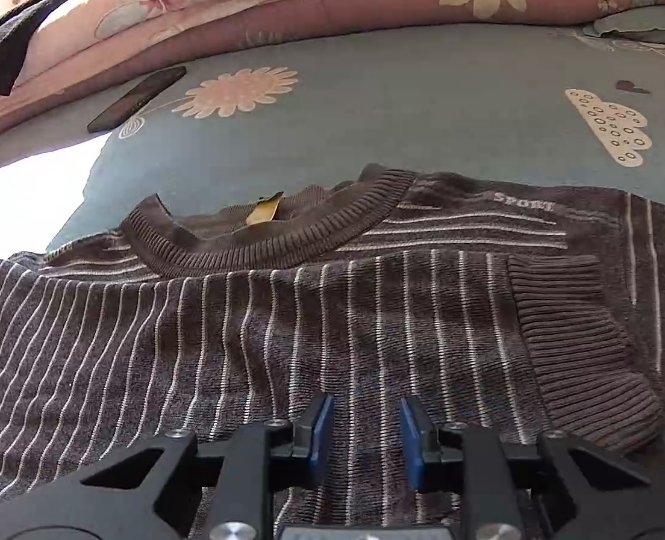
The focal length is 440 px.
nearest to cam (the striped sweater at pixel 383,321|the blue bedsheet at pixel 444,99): the striped sweater
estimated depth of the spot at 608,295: 0.197 m
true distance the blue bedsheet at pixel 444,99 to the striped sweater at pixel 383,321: 0.265 m
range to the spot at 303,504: 0.159 m
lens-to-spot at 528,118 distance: 0.338 m
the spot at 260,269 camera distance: 0.241 m
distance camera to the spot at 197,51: 0.638 m
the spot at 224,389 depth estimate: 0.205 m
